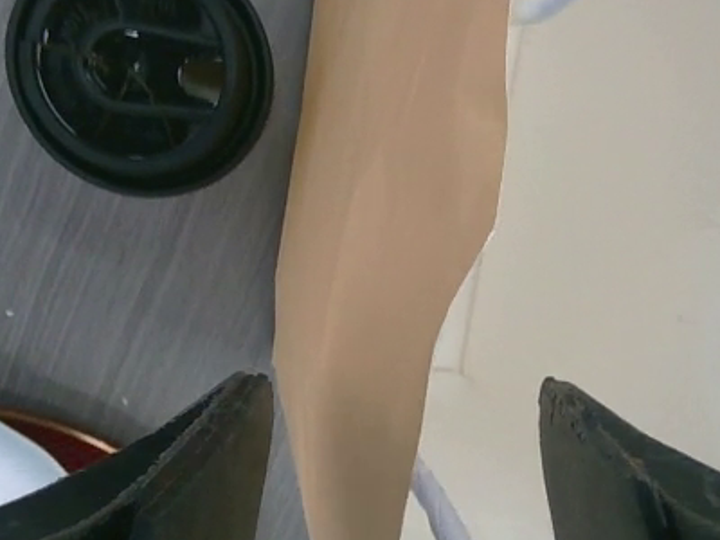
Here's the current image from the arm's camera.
checking depth order, point (92, 348) or point (224, 15) nearer the camera? Tell me briefly. -> Going with point (224, 15).
From this vantage point, how far off is point (137, 326)? [cm] Answer in a sentence. -> That's 38.2 cm.
i need the depth for point (119, 386)
[cm] Tell me briefly. -> 38.7 cm, roughly.
What's the camera depth reading for point (708, 274)? [cm] Answer in a sentence. -> The depth is 40.7 cm.
Camera-to-point (683, 526) range? [cm] Answer in a sentence. -> I'd estimate 6.8 cm.
Tell me the distance between the camera and point (497, 378). [cm] Answer in a sentence. -> That's 40.5 cm.
Measure how far point (224, 15) and point (137, 326) are from each other. [cm] Tell me briefly. -> Roughly 19.3 cm in a straight line.
